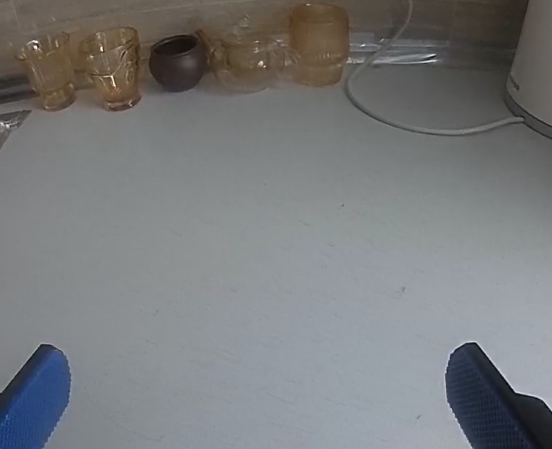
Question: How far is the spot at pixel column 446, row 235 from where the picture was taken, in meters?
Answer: 0.376 meters or so.

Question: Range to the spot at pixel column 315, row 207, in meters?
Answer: That's 0.406 meters.

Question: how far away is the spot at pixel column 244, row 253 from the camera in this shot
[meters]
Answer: Maybe 0.372 meters.

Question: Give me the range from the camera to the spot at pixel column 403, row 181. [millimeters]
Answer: It's roughly 425 millimeters from the lens.

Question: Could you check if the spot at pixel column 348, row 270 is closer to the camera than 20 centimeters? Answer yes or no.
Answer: no

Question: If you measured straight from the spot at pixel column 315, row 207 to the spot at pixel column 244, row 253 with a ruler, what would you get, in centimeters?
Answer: Estimated: 7.9 centimeters.

